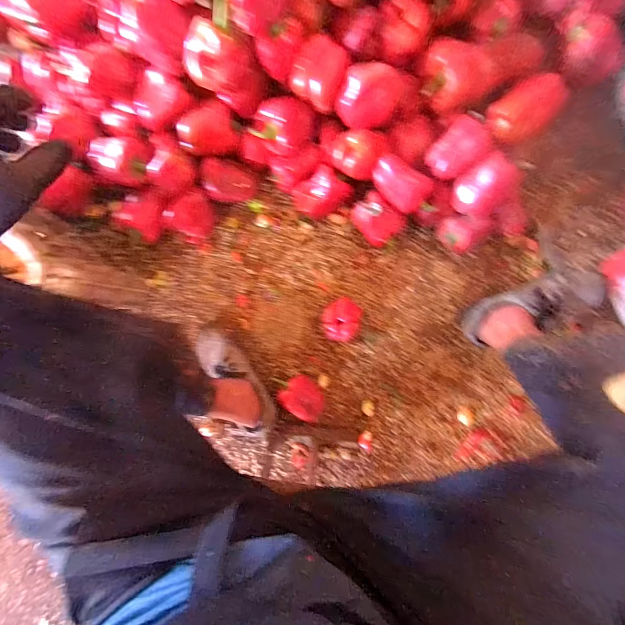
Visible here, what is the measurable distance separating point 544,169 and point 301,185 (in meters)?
0.489

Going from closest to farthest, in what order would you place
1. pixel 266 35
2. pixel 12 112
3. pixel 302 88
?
pixel 12 112, pixel 266 35, pixel 302 88

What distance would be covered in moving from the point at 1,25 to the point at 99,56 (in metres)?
0.425

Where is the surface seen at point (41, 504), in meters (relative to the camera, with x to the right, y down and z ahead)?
(-0.272, 0.193, 0.329)

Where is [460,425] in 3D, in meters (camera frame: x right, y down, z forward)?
(0.317, 0.241, 0.701)

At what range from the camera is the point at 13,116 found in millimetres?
311

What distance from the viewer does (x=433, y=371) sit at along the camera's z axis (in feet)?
2.328

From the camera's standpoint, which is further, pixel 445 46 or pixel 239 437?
pixel 239 437

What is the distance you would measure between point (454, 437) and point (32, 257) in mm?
825

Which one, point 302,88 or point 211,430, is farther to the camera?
point 211,430

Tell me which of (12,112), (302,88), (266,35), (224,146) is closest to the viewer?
(12,112)

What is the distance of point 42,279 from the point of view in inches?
18.98

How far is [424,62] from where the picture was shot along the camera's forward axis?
0.588 metres

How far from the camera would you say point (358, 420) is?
2.340 ft

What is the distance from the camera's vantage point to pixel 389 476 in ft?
2.344

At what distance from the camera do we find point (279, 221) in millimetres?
748

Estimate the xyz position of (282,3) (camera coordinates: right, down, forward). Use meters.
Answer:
(-0.049, -0.510, 0.540)

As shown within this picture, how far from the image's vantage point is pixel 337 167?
65.4 cm

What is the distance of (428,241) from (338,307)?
0.821 ft

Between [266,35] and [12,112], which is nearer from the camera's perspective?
[12,112]

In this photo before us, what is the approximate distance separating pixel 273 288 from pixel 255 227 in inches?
5.78

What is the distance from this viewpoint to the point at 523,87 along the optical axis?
59.9 centimetres

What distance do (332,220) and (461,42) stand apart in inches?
15.20
